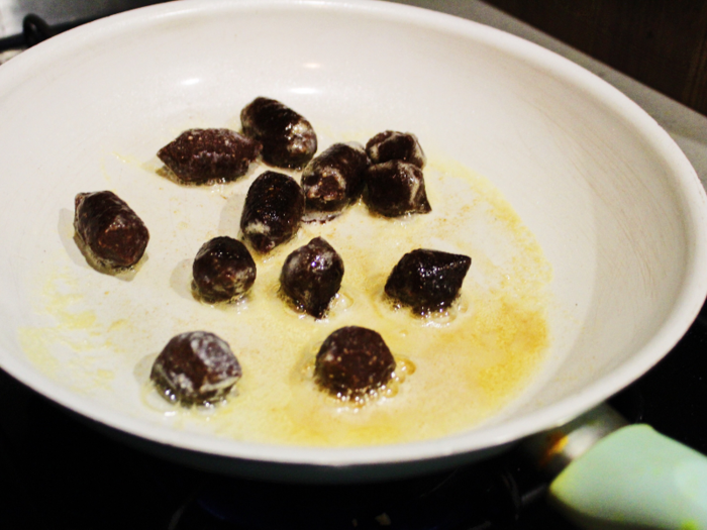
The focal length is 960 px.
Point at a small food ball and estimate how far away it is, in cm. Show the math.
Pixel: (209, 155)
Endpoints: (160, 159), (260, 152)
Size in the image = sqrt((260 - 160)^2 + (159 - 152)^2) = 100 px
Physical size: about 3.8 cm
Depth = focal length * physical size / size in the image = 960 * 3.8 / 100 = 36.5 cm
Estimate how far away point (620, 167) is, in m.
0.353
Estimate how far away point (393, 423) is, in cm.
28.7
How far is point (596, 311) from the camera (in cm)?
32.1
